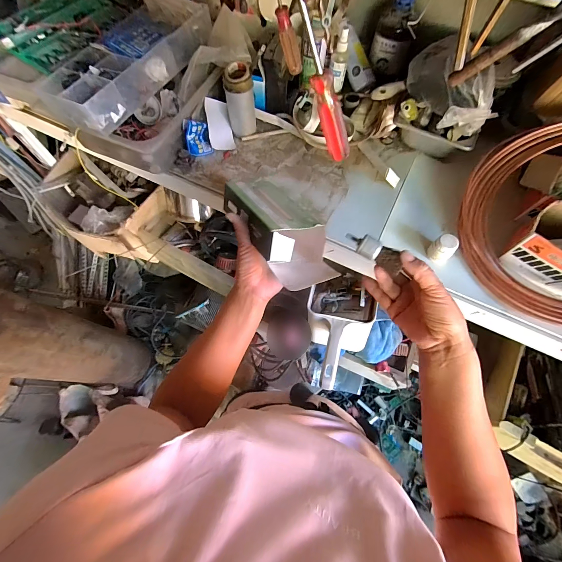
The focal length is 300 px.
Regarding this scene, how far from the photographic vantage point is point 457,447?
0.336m

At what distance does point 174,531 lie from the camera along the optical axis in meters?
0.177

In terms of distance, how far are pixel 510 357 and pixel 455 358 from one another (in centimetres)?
60.0

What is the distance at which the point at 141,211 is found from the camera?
0.839 m

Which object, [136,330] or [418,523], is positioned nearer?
[418,523]

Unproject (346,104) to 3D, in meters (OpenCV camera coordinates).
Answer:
(0.149, -0.401, 0.672)

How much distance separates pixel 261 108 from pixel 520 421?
0.922 metres

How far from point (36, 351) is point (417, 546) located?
98.8cm

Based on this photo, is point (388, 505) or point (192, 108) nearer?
point (388, 505)

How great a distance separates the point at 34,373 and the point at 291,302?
0.776m

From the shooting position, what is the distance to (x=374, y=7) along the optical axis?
0.635m

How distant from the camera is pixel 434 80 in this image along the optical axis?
0.532 m

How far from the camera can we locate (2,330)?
0.723 meters

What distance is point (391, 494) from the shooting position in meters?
0.278

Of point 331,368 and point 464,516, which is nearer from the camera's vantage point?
point 464,516

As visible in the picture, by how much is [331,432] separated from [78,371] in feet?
3.236

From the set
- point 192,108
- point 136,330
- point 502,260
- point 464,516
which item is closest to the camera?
point 464,516

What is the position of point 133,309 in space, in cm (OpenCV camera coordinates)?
(-71.5, 14.0, 143.0)

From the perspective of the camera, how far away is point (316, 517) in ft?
0.742

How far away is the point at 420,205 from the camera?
0.578 m

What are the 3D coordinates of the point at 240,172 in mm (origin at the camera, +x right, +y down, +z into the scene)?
(-84, -222, 606)

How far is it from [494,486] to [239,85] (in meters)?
0.705

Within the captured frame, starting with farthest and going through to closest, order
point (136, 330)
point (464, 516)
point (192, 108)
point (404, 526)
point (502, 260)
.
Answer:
point (136, 330) > point (192, 108) > point (502, 260) > point (464, 516) > point (404, 526)
